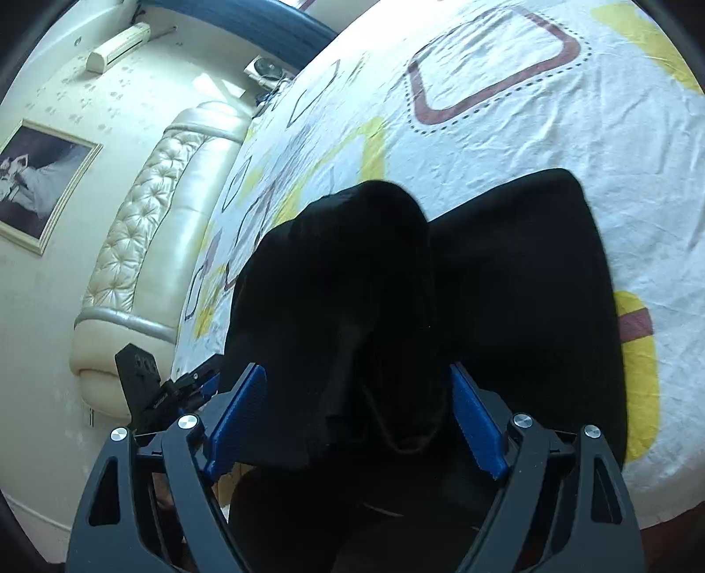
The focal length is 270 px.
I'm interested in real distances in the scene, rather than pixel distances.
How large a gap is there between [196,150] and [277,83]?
3.599ft

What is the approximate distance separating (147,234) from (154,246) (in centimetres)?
8.6

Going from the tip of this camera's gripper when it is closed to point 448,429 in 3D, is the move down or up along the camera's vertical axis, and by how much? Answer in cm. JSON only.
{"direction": "down", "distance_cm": 2.4}

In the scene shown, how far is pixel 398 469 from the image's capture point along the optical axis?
0.117 meters

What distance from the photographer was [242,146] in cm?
133.5

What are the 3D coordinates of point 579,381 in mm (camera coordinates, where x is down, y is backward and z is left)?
(33, -73, -87)

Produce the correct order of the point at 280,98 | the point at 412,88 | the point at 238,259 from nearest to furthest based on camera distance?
the point at 412,88 → the point at 238,259 → the point at 280,98

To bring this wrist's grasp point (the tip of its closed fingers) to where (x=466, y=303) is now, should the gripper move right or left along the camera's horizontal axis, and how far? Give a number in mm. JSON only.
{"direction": "right", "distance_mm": 54}

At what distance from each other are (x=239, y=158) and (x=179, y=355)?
3.333ft

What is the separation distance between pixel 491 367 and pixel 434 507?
74 millimetres

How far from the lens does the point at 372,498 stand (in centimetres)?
12.2

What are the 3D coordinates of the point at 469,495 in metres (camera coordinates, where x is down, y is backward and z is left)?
(0.088, -0.088, -0.052)

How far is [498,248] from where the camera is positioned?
0.117 meters

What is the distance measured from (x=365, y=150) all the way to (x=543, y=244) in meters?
0.212

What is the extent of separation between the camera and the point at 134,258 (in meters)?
0.956

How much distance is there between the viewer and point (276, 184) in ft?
1.549

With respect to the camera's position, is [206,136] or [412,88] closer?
[412,88]

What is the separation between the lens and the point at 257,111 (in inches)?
58.29

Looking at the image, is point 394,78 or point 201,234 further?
point 201,234

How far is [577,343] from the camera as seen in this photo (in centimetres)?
7.8

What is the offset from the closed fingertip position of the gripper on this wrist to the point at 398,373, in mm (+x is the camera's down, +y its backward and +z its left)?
(-2, 11, -20)

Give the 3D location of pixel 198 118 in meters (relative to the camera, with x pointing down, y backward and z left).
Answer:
(-1.132, -1.257, 0.986)

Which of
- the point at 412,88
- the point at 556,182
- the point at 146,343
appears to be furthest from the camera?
the point at 146,343

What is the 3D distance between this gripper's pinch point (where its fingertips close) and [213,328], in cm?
48.5

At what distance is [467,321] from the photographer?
121mm

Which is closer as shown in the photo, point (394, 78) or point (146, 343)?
point (394, 78)

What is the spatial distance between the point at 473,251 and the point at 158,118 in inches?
89.93
